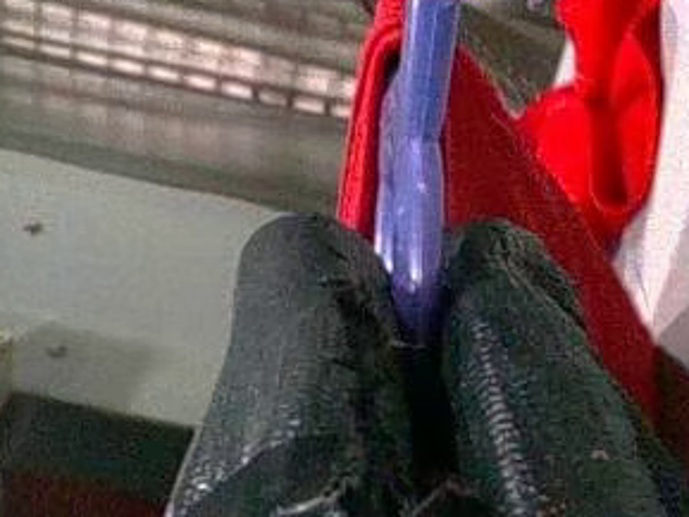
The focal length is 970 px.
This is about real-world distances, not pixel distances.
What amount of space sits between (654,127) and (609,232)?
5.5cm

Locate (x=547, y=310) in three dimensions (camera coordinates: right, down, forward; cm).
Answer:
(1.6, 0.4, 7.6)

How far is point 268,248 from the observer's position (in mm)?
80

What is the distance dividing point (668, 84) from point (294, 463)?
14.92 inches

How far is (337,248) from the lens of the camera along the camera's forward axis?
80 millimetres

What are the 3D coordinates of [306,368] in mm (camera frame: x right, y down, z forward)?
(-3, 7, 67)

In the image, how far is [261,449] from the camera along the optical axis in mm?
62

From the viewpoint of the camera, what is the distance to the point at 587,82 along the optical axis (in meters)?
0.465

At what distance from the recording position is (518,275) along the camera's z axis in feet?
0.264

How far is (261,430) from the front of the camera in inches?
2.50

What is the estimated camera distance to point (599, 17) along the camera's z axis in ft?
1.558

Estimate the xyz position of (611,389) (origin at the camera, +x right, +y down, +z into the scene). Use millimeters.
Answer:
(19, 9, 70)

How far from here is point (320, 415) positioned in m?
0.063

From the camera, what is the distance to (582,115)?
0.456 meters
